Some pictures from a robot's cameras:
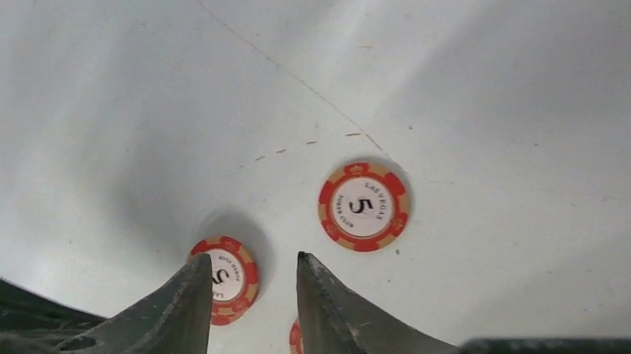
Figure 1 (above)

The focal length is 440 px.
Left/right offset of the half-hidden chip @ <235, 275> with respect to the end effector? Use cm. 0.9 centimetres to the left.
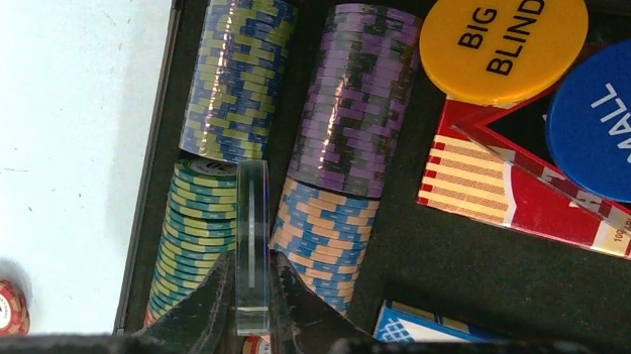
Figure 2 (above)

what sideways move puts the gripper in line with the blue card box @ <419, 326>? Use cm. 6.3 centimetres to the right.
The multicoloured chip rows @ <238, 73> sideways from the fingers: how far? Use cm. 0.6 centimetres to the left.
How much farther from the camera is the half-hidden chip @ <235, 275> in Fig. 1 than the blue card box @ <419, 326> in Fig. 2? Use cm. 4.8 centimetres.
